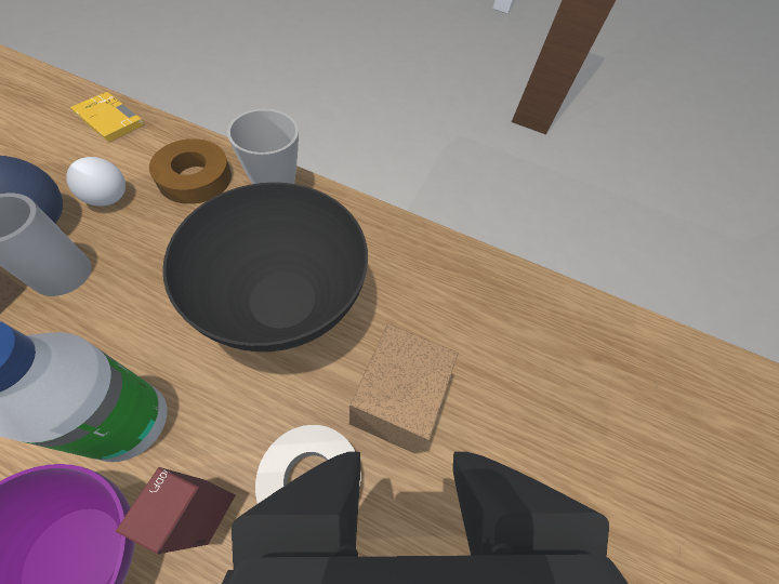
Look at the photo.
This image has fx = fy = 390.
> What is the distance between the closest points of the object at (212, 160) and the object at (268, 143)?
2.4cm
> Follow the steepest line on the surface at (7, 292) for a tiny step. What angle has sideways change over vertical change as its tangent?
0°
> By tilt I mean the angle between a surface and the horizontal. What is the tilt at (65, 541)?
0°
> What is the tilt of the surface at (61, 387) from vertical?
28°
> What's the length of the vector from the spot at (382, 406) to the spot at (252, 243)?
18.2cm
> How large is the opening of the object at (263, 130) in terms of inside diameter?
5.5cm
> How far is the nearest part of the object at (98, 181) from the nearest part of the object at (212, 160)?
2.2cm
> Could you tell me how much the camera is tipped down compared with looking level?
59°
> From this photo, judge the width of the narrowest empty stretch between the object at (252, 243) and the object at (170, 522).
7.3cm
